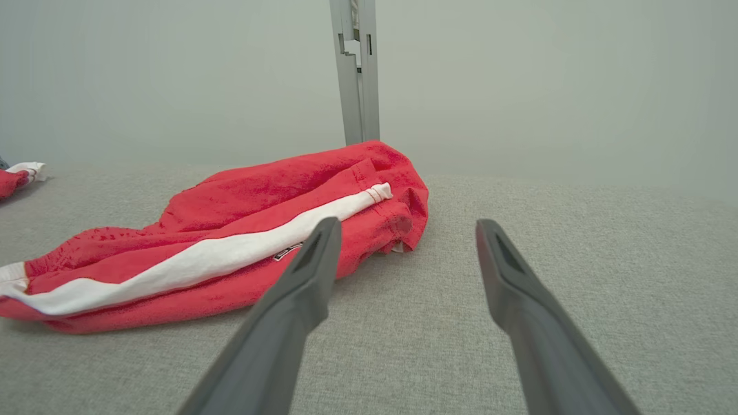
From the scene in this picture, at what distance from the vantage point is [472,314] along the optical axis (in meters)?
0.23

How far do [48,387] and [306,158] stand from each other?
0.763ft

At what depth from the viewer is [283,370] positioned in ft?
0.23

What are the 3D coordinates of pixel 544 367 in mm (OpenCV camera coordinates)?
(33, 30, 62)

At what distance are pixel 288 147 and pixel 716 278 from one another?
71.9 cm

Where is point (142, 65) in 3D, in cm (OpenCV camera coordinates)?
(-47.3, -29.7, 73.0)

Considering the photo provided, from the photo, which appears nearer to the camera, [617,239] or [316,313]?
[316,313]

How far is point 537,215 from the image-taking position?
1.090 feet

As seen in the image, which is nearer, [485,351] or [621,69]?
[485,351]

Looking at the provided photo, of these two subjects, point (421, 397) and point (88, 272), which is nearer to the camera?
point (421, 397)

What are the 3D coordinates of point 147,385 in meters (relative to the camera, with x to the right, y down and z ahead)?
(-0.131, 0.105, 0.210)

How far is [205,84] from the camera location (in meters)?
0.73

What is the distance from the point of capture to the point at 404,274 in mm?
268

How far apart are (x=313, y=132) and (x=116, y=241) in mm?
516

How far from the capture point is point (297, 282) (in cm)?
8.3

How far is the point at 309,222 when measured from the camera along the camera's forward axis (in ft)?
0.83

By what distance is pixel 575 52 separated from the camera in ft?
1.83

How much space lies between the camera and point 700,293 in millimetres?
237

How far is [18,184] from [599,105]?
0.89 meters

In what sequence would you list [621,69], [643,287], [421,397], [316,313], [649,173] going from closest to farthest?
[316,313]
[421,397]
[643,287]
[621,69]
[649,173]

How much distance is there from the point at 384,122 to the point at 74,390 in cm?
60.4

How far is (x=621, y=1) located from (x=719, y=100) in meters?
0.27

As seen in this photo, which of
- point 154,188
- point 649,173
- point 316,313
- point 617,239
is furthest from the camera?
point 649,173
